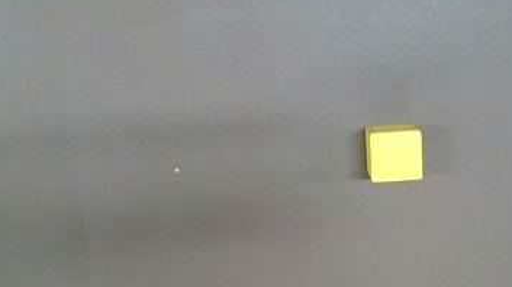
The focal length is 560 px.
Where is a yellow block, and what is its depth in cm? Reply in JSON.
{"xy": [393, 154], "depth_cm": 54.4}
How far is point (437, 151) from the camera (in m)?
0.589
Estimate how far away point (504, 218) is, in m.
0.600
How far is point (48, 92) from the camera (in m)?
0.585
